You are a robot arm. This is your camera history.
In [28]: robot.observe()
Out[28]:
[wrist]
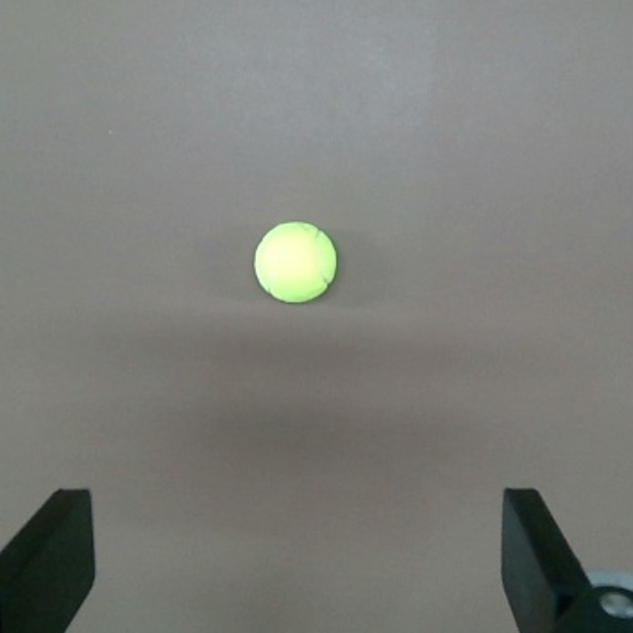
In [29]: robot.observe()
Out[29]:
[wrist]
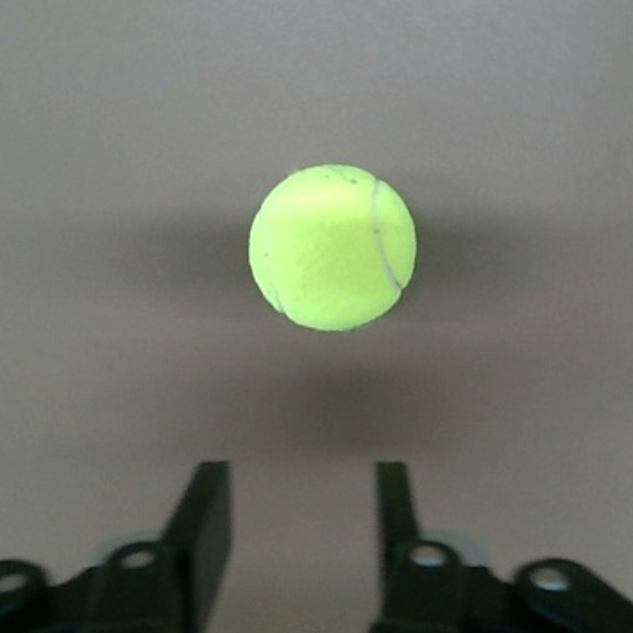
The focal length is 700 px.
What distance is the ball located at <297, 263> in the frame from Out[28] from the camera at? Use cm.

The camera is 55.0 cm from the ball located at <297, 263> in the frame from Out[28].

